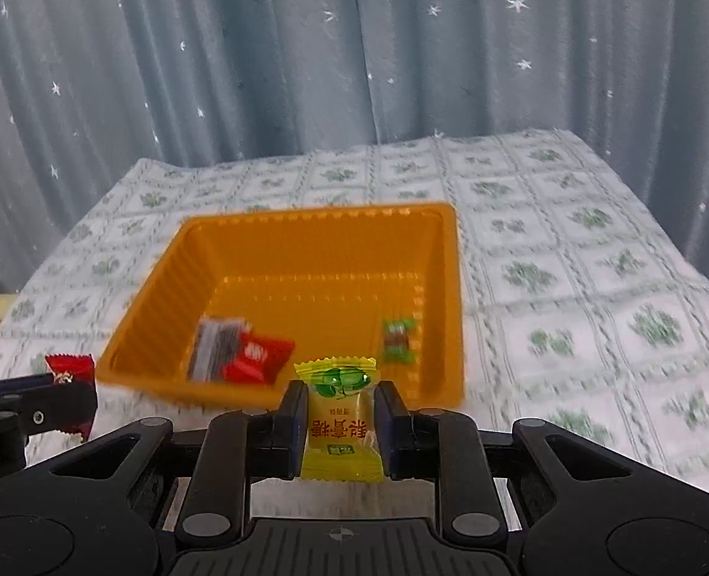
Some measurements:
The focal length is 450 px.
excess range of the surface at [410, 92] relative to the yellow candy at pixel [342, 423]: 57.3cm
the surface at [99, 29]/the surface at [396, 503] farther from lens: the surface at [99, 29]
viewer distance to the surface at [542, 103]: 67.3cm
